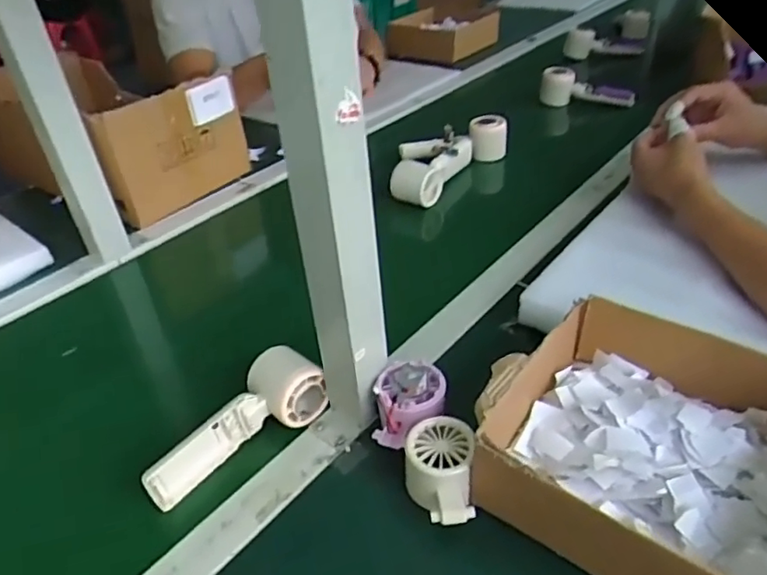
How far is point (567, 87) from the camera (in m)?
1.02
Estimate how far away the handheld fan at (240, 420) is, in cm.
49.4
